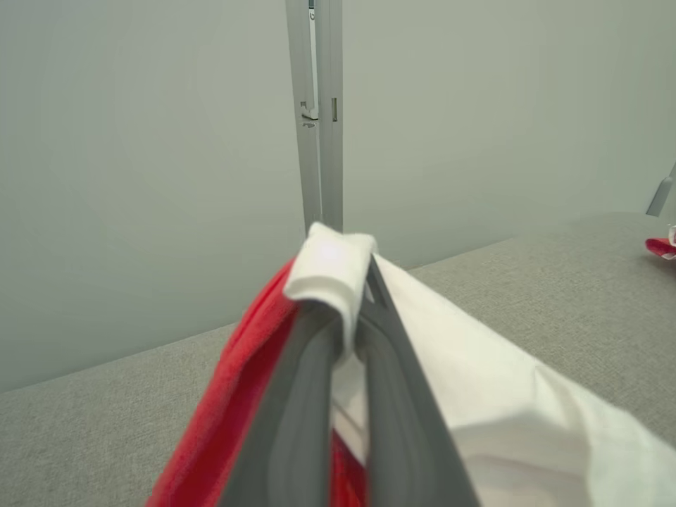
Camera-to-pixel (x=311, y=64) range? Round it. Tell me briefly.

The depth at pixel (x=311, y=64) is 48 cm.

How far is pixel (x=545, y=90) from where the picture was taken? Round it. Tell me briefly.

Looking through the camera, pixel (x=545, y=90) is about 65 cm away.

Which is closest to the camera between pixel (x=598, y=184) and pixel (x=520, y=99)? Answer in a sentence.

Of pixel (x=520, y=99) and pixel (x=598, y=184), the one nearer the lens is pixel (x=520, y=99).

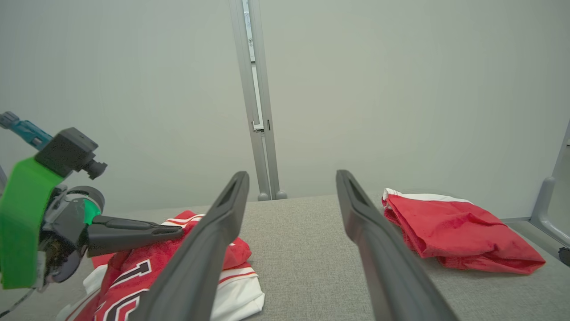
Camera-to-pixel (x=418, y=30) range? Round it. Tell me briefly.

The depth at pixel (x=418, y=30) is 62 cm.

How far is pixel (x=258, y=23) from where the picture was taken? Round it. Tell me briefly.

Looking through the camera, pixel (x=258, y=23) is about 64 cm away.

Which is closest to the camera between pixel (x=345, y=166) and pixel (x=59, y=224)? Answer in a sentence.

Of pixel (x=59, y=224) and pixel (x=345, y=166), the one nearer the lens is pixel (x=59, y=224).

